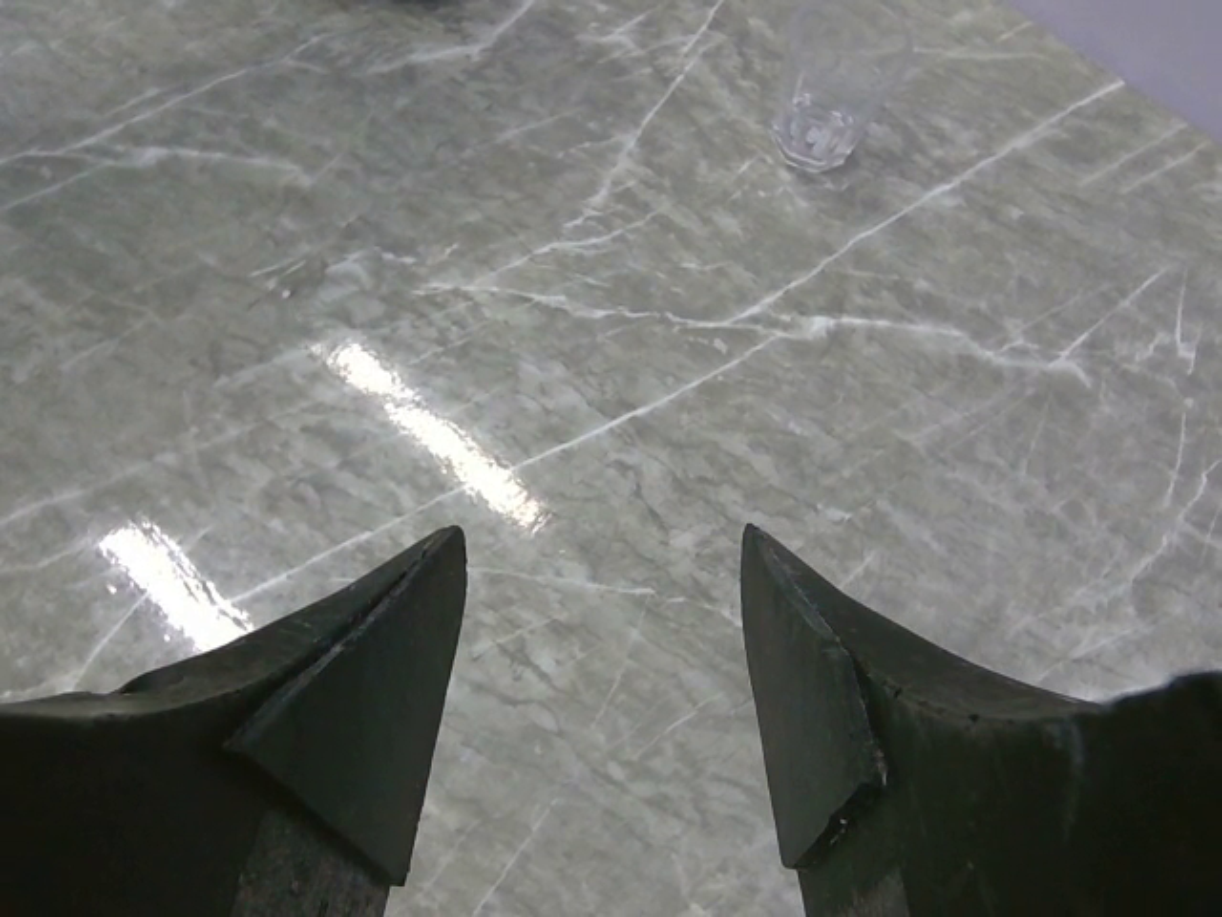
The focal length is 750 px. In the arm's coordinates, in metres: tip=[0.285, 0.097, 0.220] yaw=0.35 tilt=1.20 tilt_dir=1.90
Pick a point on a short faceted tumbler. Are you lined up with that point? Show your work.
Short faceted tumbler: pixel (850, 46)
Spot straight below the gripper: (596, 639)
Error right in the image ≈ 0.151 m
Error up in the image ≈ 0.357 m
Image right, in the arm's axes = (cos(yaw), sin(yaw)) = (cos(0.35), sin(0.35)) = (0.939, 0.343)
Image up, in the arm's axes = (-sin(yaw), cos(yaw)) = (-0.343, 0.939)
Move = error right × image right + error up × image up = 0.151 × (0.939, 0.343) + 0.357 × (-0.343, 0.939) = (0.019, 0.387) m
New position = tip + move = (0.285, 0.097) + (0.019, 0.387) = (0.304, 0.484) m
Distance to move = √(0.019² + 0.387²) = 0.387 m
Lined up (within 0.02 m)? 0.387 ≥ 0.02, so no
